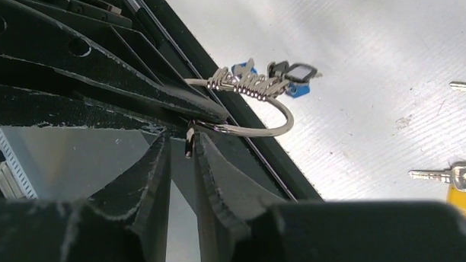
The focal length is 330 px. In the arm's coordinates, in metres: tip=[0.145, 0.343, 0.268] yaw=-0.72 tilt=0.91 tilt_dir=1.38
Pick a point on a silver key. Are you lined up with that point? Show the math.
Silver key: at (456, 177)
Spot straight below the gripper: (207, 127)
Gap right in the image ≈ 0.131 m
Gap up in the image ≈ -0.072 m
Image right, in the arm's axes = (cos(yaw), sin(yaw)) = (cos(-0.72), sin(-0.72)) = (0.752, -0.659)
Image up, in the arm's axes = (-sin(yaw), cos(yaw)) = (0.659, 0.752)
Move = gap right * image right + gap up * image up = 0.131 * (0.752, -0.659) + (-0.072) * (0.659, 0.752) = (0.051, -0.140) m
Target = tip + move = (0.145, 0.343) + (0.051, -0.140) = (0.196, 0.203) m
Distance to move = sqrt(0.051^2 + (-0.140)^2) = 0.149 m
Lined up (within 0.02 m)? 0.149 >= 0.02, so no
